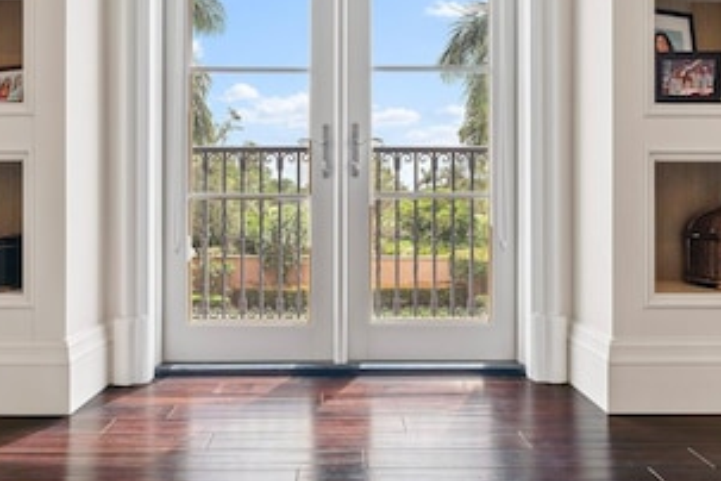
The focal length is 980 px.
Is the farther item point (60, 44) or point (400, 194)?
point (400, 194)

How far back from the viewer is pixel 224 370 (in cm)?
347

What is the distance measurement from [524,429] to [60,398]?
129 centimetres

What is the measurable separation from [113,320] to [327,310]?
771 mm

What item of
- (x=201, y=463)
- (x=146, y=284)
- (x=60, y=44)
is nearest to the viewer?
(x=201, y=463)

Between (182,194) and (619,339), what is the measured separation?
63.2 inches

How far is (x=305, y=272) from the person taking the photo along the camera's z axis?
11.7ft

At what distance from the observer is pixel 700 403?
9.30ft

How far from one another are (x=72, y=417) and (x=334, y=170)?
4.22 ft

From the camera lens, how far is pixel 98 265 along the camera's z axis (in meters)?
3.19

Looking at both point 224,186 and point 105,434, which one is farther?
point 224,186

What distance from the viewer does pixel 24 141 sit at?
9.00 ft

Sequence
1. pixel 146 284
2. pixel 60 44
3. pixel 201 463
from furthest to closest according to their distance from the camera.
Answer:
1. pixel 146 284
2. pixel 60 44
3. pixel 201 463

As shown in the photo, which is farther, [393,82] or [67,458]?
[393,82]

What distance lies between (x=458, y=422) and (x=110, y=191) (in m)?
1.37

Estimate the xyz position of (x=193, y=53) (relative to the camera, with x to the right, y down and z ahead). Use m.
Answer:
(-0.60, -0.68, 3.52)

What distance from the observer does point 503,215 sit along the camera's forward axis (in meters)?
3.57

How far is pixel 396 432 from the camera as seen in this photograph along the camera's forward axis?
258cm

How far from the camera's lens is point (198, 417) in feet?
9.01

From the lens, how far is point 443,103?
355 cm

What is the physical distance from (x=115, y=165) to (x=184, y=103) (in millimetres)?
412

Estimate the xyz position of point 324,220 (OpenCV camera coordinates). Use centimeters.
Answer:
(-13, -8, 355)

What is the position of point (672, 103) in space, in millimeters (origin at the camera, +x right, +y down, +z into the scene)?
(902, -398, 2840)
